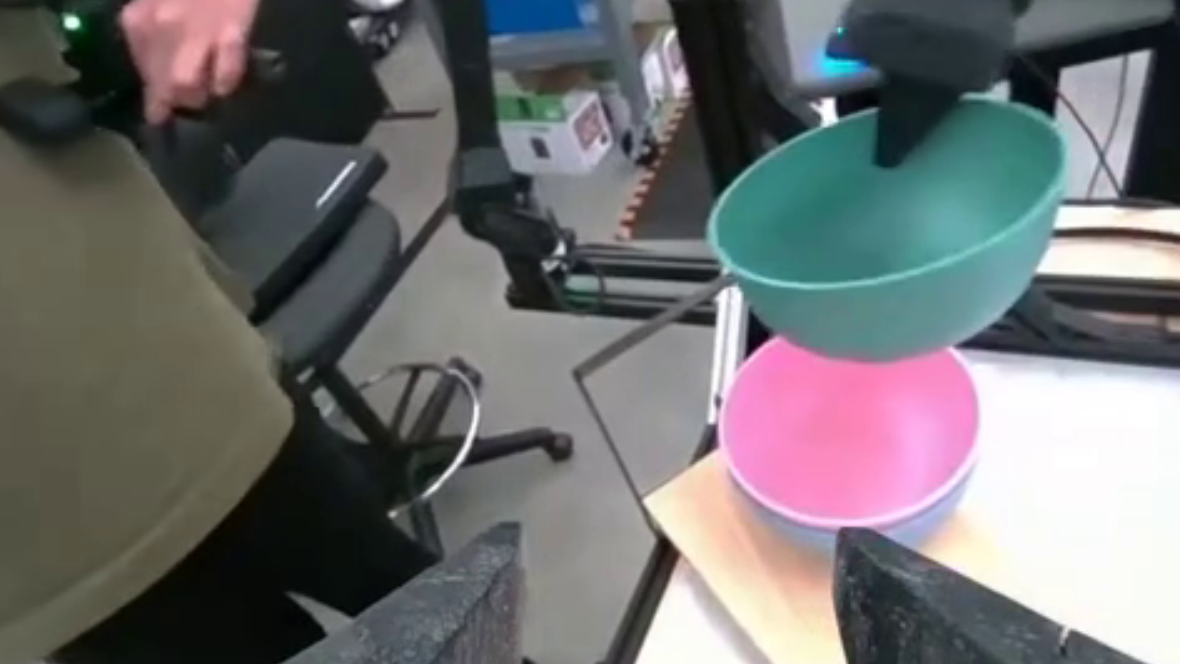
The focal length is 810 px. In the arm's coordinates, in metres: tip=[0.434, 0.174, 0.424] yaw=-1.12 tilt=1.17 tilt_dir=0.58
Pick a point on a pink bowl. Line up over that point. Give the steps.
Pink bowl: at (844, 430)
Spot straight below the gripper: below the image
Gap right in the image ≈ 0.052 m
Gap up in the image ≈ 0.304 m
Image right, in the arm's axes = (cos(yaw), sin(yaw)) = (cos(-1.12), sin(-1.12)) = (0.436, -0.900)
Image up, in the arm's axes = (-sin(yaw), cos(yaw)) = (0.900, 0.436)
Move = gap right × image right + gap up × image up = 0.052 × (0.436, -0.900) + 0.304 × (0.900, 0.436) = (0.296, 0.086) m
Target = tip + move = (0.434, 0.174) + (0.296, 0.086) = (0.730, 0.260) m
Distance to move = √(0.296² + 0.086²) = 0.308 m
Already lined up (within 0.02 m)? 0.308 ≥ 0.02, so no
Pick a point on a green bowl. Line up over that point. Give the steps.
Green bowl: at (879, 255)
Spot straight below the gripper: below the image
Gap right in the image ≈ 0.080 m
Gap up in the image ≈ 0.290 m
Image right, in the arm's axes = (cos(yaw), sin(yaw)) = (cos(-1.12), sin(-1.12)) = (0.436, -0.900)
Image up, in the arm's axes = (-sin(yaw), cos(yaw)) = (0.900, 0.436)
Move = gap right × image right + gap up × image up = 0.080 × (0.436, -0.900) + 0.290 × (0.900, 0.436) = (0.296, 0.054) m
Target = tip + move = (0.434, 0.174) + (0.296, 0.054) = (0.730, 0.228) m
Distance to move = √(0.296² + 0.054²) = 0.301 m
Already lined up (within 0.02 m)? 0.301 ≥ 0.02, so no
